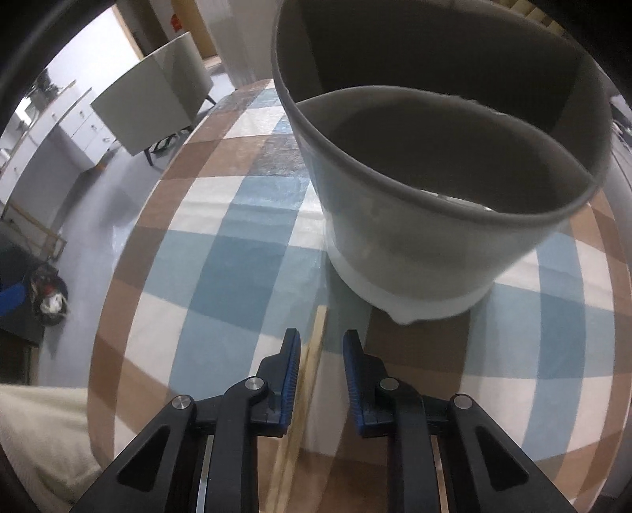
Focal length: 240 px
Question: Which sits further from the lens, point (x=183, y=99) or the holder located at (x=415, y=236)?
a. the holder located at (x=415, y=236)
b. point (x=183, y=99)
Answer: b

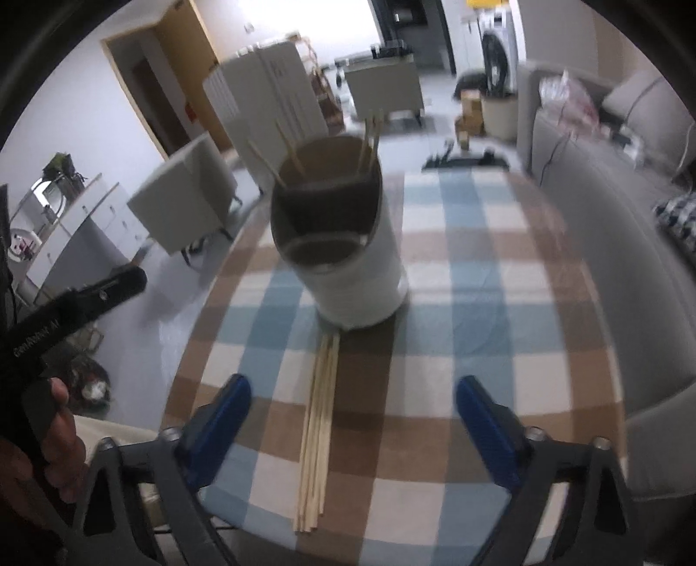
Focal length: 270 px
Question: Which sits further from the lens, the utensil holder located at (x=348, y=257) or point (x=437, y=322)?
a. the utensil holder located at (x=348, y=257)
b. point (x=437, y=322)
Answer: b

